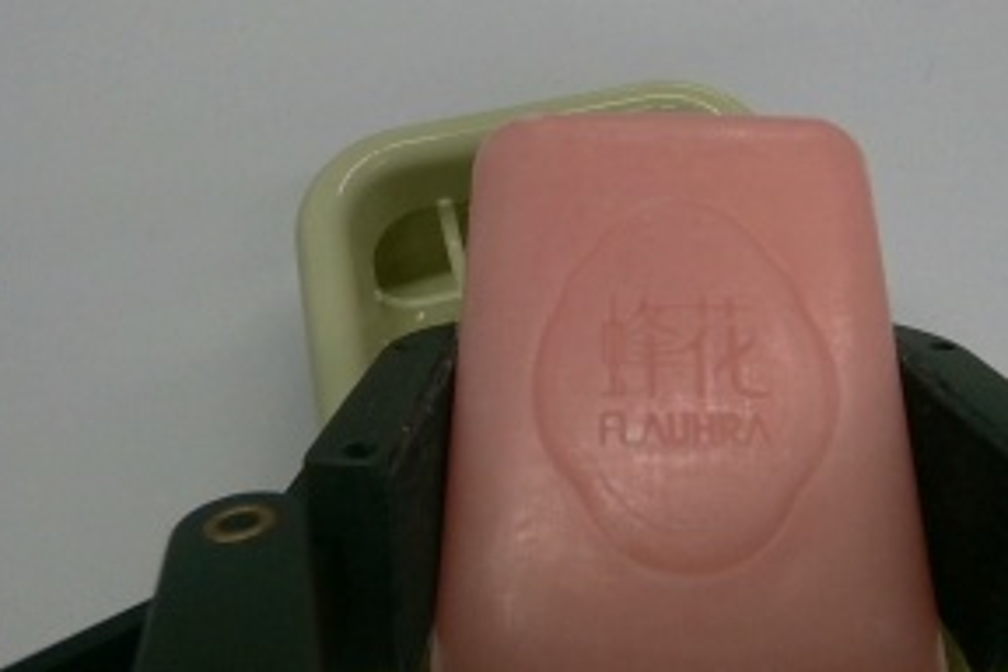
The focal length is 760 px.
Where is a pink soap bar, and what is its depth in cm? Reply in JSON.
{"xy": [691, 600], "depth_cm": 7.3}
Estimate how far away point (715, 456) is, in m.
0.078
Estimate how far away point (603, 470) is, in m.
0.078
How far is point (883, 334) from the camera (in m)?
0.086
